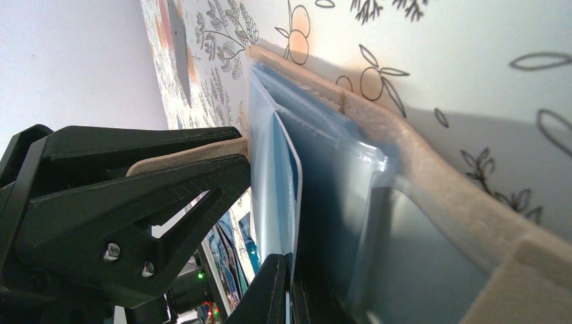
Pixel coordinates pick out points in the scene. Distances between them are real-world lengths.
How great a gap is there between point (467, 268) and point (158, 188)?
9.8cm

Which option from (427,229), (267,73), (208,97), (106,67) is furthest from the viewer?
(106,67)

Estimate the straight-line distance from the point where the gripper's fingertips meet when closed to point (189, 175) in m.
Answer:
0.051

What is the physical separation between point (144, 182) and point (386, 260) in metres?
0.088

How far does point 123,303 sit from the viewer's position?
0.129m

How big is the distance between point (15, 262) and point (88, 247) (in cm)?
1.9

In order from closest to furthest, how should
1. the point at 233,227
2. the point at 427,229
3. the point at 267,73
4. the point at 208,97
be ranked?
the point at 427,229
the point at 267,73
the point at 208,97
the point at 233,227

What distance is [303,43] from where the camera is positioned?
7.7 centimetres

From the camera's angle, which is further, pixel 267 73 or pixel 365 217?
pixel 267 73

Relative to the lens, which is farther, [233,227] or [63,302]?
[233,227]

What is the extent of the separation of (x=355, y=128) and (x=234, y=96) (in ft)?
0.315

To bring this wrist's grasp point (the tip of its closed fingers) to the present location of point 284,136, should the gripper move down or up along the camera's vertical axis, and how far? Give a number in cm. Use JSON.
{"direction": "up", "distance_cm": 4.1}

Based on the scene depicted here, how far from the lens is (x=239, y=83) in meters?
0.133

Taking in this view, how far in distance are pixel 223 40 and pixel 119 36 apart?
0.524m

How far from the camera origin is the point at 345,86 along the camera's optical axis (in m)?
0.066

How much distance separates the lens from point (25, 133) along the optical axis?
0.138 metres

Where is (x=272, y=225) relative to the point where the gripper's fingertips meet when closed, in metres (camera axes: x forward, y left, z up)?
(0.011, 0.007, 0.012)

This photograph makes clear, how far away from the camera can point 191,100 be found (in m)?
0.270

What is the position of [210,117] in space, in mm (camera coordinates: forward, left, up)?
(206, 54, 34)

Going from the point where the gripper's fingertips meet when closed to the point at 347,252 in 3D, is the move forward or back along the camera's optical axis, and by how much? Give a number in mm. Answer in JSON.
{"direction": "back", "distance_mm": 24}

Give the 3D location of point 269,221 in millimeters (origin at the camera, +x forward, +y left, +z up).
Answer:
(109, 7, -21)

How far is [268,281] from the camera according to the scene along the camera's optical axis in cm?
7.1

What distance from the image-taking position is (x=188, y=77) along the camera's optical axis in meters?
0.250

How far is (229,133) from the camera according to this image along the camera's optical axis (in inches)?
5.20

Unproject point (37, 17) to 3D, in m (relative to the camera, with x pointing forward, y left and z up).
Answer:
(0.478, 0.416, 0.245)

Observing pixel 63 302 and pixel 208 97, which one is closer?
pixel 63 302

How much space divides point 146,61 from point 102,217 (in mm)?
573
